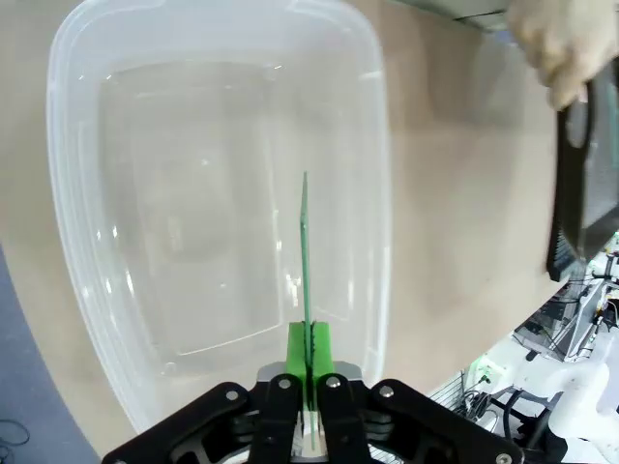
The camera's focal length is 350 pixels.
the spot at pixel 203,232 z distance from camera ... 28.6 centimetres
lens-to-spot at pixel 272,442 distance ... 8.0 centimetres
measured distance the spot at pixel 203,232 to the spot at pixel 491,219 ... 45.0 centimetres
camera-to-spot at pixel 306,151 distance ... 31.9 centimetres
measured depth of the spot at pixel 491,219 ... 51.6 centimetres
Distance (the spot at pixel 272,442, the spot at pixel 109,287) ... 23.3 centimetres
